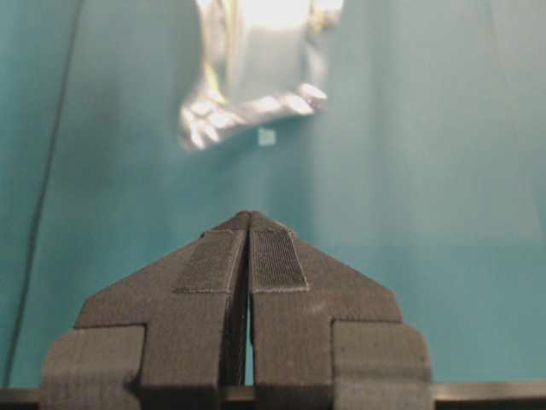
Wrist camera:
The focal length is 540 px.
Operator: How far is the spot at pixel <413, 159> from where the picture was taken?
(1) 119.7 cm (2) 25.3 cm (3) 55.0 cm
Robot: (2) 25.3 cm
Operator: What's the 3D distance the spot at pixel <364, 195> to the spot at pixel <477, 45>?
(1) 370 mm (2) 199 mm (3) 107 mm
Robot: (3) 107 mm
